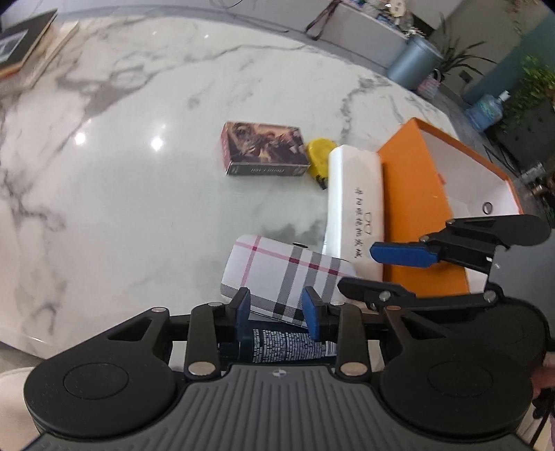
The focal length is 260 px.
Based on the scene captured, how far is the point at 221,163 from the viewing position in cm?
26.3

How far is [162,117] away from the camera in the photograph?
259mm

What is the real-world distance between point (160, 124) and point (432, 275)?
319 millimetres

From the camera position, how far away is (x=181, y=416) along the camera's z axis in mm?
42

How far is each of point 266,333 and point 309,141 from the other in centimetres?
24.0

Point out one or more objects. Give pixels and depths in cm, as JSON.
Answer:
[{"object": "plaid case", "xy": [288, 274], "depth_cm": 20.2}, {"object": "picture box", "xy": [265, 149], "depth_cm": 25.9}, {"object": "dark printed tube", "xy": [278, 347], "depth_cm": 18.2}, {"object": "yellow tape measure", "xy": [319, 156], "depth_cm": 28.7}, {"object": "marble table", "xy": [139, 173], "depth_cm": 22.7}]

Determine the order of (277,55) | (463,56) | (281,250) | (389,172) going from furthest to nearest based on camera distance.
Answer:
(463,56)
(277,55)
(389,172)
(281,250)

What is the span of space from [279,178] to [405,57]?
5.591ft

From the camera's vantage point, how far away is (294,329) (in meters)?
0.194

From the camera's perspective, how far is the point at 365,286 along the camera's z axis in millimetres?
161

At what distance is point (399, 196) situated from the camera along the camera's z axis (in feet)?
0.809

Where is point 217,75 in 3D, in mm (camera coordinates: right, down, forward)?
(-87, -223, 314)

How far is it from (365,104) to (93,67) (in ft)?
1.511

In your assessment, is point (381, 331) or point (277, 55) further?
point (277, 55)

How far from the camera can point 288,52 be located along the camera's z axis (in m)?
0.402

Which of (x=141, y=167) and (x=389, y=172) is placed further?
(x=389, y=172)

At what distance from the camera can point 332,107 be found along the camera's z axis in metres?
0.368

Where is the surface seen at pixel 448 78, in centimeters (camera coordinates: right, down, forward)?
(159.0, -143.1, 170.7)
